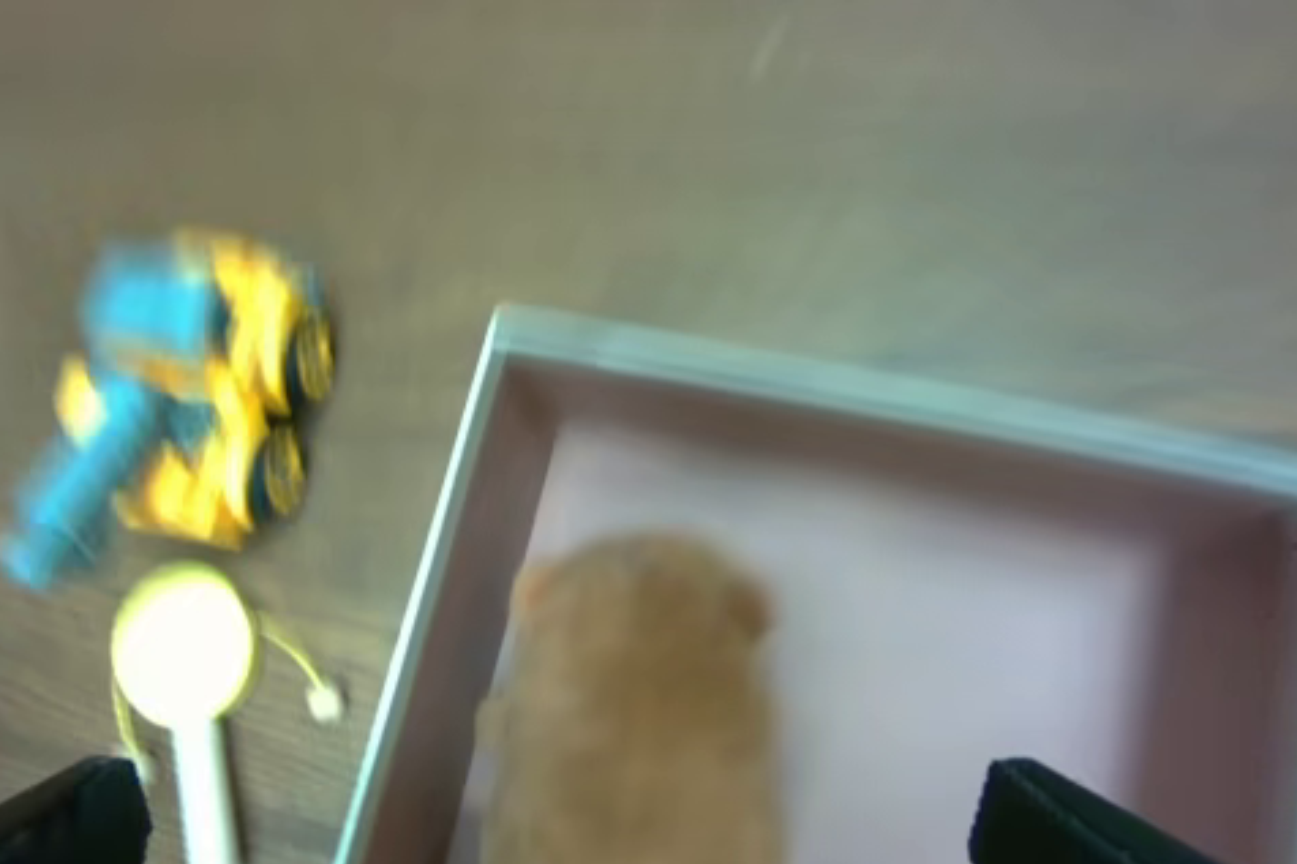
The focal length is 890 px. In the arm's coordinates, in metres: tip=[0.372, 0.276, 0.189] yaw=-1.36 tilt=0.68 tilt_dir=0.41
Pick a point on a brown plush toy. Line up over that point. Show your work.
Brown plush toy: at (628, 720)
Going straight down, the gripper lands at: (623, 749)
Offset right in the picture ≈ 0.001 m
Offset up in the picture ≈ 0.007 m
Picture right, in the arm's axes = (cos(yaw), sin(yaw)) = (cos(-1.36), sin(-1.36)) = (0.209, -0.978)
Picture up, in the arm's axes = (-sin(yaw), cos(yaw)) = (0.978, 0.209)
Move = offset right · picture right + offset up · picture up = 0.001 · (0.209, -0.978) + 0.007 · (0.978, 0.209) = (0.007, 0.000) m
Target = tip + move = (0.372, 0.276) + (0.007, 0.000) = (0.379, 0.276) m
Distance to move = √(0.007² + 0.000²) = 0.007 m
Already lined up (within 0.02 m)? 0.007 < 0.02, so yes
